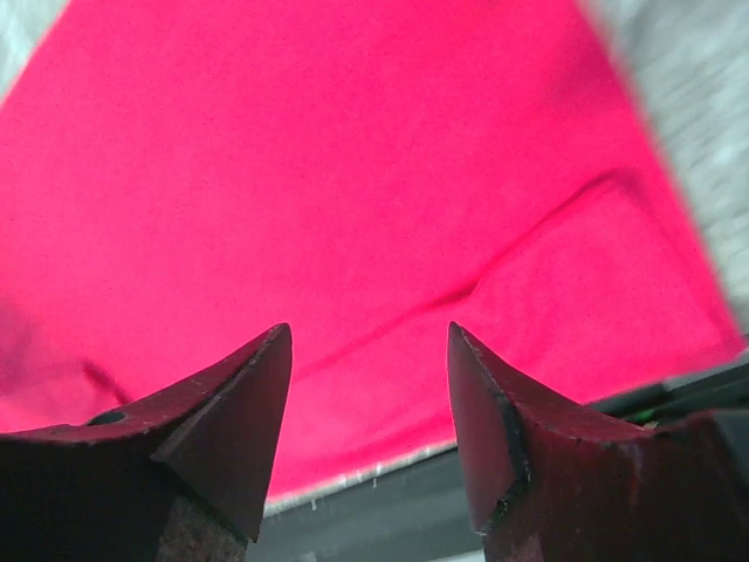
(1) From where this photo was taken, how far away is the crimson-pink cloth @ (372, 172)?
Solution: ~0.238 m
